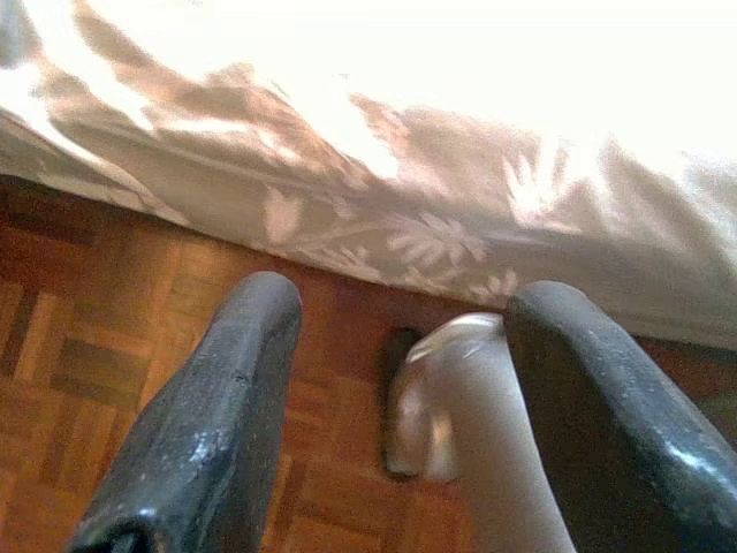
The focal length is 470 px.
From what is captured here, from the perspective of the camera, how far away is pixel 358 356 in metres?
0.673

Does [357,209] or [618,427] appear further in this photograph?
[357,209]

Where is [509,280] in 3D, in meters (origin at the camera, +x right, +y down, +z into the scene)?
(0.110, 0.004, 0.359)

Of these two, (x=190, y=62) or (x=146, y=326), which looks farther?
(x=146, y=326)

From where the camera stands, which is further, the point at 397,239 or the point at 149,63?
the point at 397,239

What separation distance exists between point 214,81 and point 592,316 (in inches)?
9.52

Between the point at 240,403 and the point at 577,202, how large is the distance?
0.237 m

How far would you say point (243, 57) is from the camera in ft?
0.811

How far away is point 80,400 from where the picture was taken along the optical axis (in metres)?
0.687

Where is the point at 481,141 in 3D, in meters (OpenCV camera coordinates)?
(0.060, -0.071, 0.244)

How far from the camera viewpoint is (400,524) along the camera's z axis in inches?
26.27

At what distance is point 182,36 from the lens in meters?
0.249

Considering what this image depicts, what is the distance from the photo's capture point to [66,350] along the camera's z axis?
27.22 inches

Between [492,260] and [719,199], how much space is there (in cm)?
14.0

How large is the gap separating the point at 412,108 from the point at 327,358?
0.489 metres

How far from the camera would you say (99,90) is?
0.879ft

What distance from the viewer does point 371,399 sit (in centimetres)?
67.1
